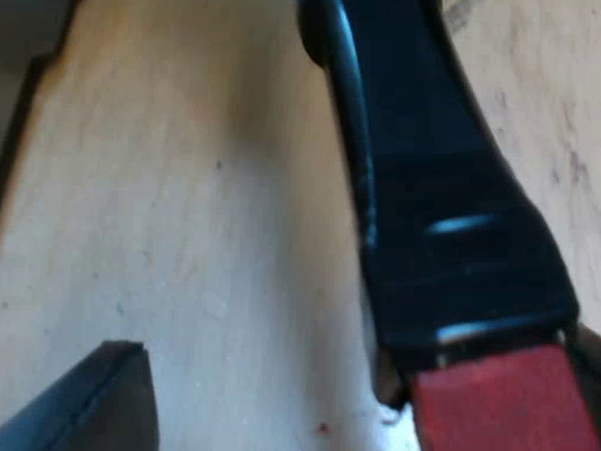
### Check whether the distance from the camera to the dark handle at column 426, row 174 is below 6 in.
yes

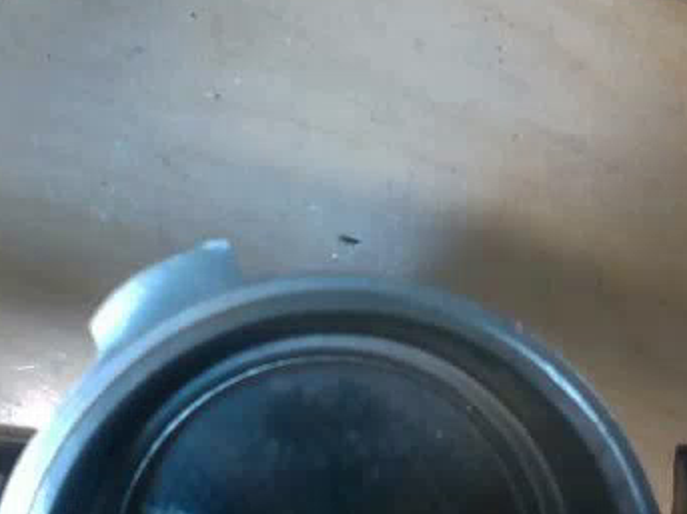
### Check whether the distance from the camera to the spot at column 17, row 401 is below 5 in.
no

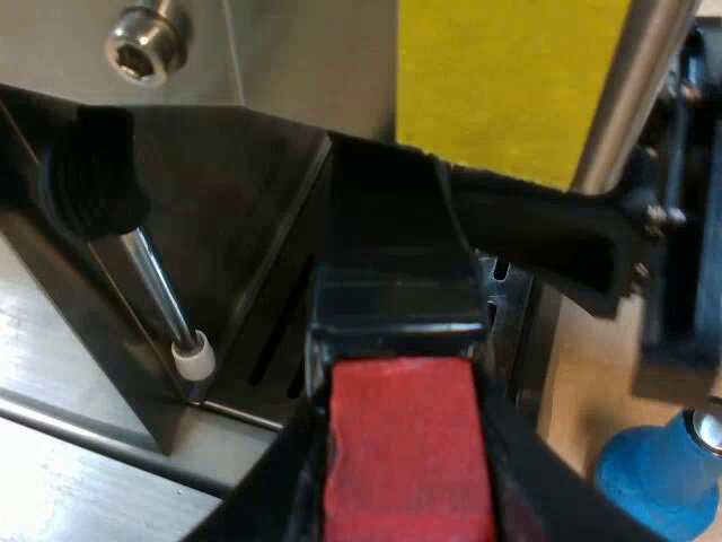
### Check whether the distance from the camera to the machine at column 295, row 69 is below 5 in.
yes

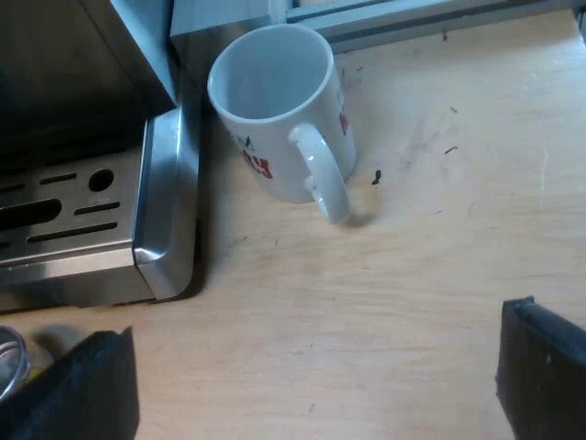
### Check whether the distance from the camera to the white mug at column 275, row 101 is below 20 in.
yes

